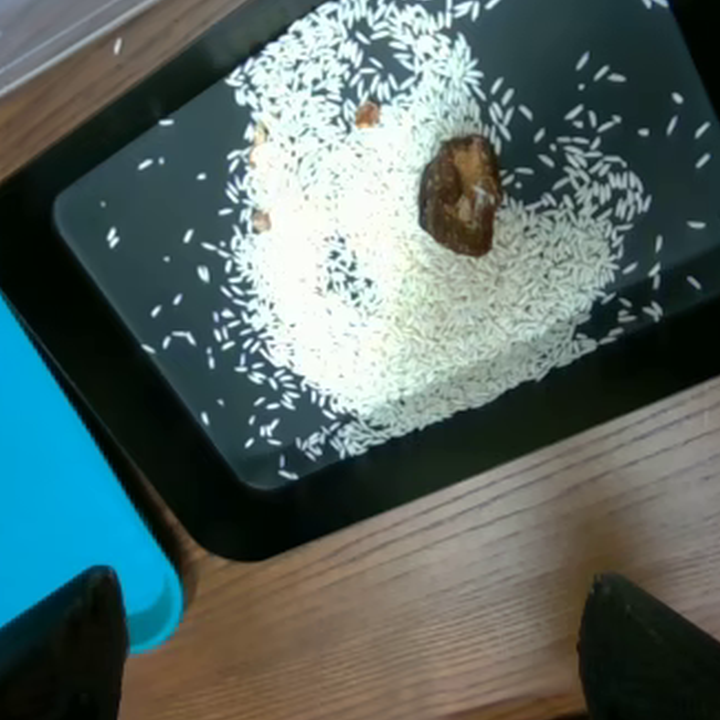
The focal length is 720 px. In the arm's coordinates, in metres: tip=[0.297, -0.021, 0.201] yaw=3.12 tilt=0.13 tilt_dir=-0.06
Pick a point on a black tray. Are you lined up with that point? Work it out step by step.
Black tray: at (250, 515)
Where the gripper would land: (421, 229)
Gap right in the picture ~ -0.074 m
Gap up in the picture ~ -0.141 m
Picture right, in the arm's axes = (cos(yaw), sin(yaw)) = (cos(3.12), sin(3.12)) = (-1.000, 0.022)
Picture up, in the arm's axes = (-sin(yaw), cos(yaw)) = (-0.022, -1.000)
Move = gap right * picture right + gap up * picture up = -0.074 * (-1.000, 0.022) + (-0.141) * (-0.022, -1.000) = (0.077, 0.139) m
Target = tip + move = (0.297, -0.021) + (0.077, 0.139) = (0.374, 0.118) m
Length of the move = sqrt(0.077**2 + 0.139**2) = 0.159 m
Lined up (within 0.02 m)? 0.159 >= 0.02, so no
